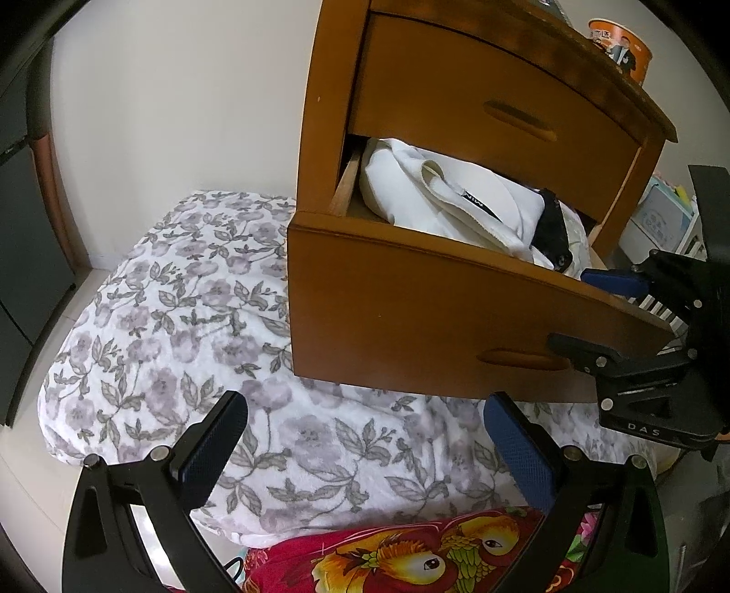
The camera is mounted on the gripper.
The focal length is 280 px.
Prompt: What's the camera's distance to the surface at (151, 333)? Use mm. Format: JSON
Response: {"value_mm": 351}

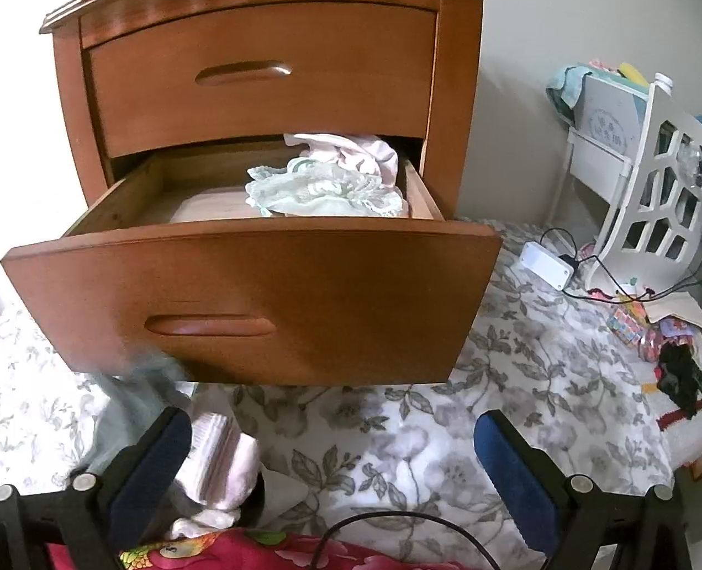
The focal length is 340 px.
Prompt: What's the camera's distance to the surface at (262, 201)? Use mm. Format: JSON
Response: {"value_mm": 335}

